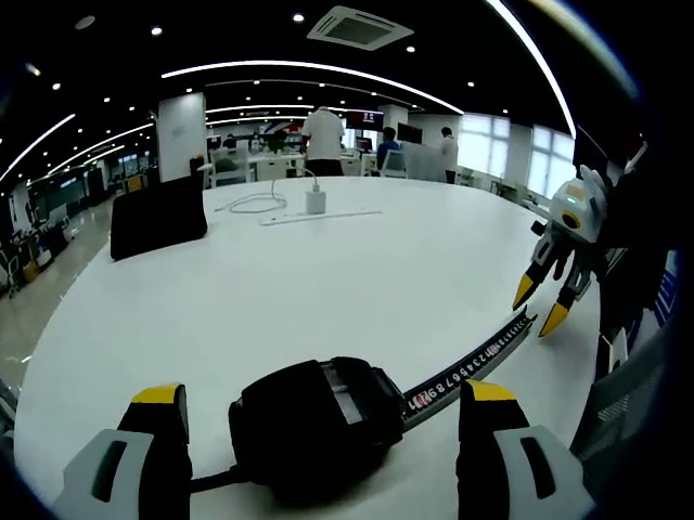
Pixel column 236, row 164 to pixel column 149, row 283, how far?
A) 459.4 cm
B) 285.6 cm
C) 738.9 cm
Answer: B)
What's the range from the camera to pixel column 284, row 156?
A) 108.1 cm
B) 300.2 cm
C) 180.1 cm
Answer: B)
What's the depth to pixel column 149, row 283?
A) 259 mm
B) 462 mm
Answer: A)
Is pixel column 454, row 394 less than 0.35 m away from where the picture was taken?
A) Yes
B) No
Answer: A)
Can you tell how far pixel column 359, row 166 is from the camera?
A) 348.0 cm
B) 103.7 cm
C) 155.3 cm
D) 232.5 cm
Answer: A)
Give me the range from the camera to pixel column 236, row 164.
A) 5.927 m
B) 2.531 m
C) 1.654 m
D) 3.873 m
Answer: B)
